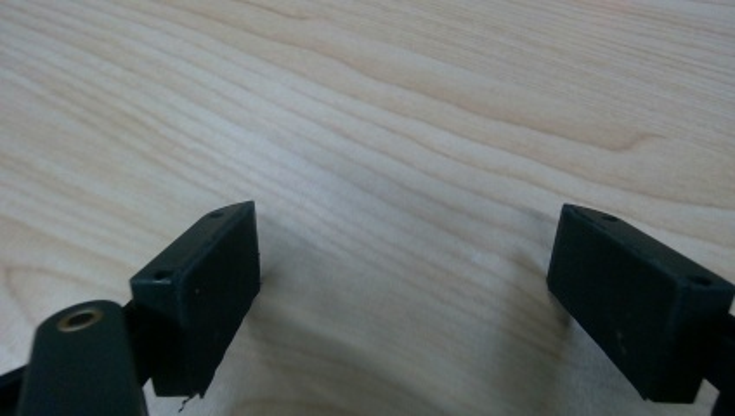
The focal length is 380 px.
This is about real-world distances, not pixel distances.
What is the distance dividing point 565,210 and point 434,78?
0.241 feet

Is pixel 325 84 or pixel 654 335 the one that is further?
pixel 325 84

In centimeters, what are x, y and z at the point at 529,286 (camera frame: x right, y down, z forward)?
(4.3, 2.1, 10.0)

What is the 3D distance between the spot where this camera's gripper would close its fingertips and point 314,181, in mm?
29

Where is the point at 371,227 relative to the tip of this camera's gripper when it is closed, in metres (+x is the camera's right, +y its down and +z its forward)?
(-0.007, -0.001, -0.003)

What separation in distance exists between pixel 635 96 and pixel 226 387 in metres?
0.159

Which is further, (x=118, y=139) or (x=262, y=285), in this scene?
(x=118, y=139)

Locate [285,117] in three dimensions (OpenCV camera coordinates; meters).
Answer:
(-0.028, -0.031, 0.129)

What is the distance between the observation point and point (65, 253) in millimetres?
106

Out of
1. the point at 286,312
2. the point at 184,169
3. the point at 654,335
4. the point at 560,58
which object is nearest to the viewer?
the point at 654,335

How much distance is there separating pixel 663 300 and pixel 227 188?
0.354 feet

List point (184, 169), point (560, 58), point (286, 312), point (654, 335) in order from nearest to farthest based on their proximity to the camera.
point (654, 335) < point (286, 312) < point (184, 169) < point (560, 58)

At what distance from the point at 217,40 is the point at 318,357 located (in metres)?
0.126

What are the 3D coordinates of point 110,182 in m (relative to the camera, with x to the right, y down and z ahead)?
(-0.080, -0.008, 0.117)

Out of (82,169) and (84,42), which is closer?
(82,169)

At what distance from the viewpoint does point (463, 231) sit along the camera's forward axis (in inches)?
4.26

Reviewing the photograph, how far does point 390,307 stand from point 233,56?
111mm

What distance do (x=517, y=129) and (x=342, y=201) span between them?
0.064 metres

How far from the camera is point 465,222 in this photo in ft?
0.359

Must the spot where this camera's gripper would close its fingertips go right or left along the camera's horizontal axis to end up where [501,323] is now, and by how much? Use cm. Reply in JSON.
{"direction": "right", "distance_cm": 2.6}

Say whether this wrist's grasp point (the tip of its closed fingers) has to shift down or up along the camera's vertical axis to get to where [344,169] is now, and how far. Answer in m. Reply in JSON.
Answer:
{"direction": "up", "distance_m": 0.019}

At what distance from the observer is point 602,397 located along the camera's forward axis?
88 mm

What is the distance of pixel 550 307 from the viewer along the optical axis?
98mm

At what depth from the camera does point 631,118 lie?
12.8 centimetres

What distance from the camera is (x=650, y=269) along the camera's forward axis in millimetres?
62

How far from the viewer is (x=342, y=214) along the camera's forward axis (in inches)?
4.38

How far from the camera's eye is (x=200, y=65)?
5.55 inches
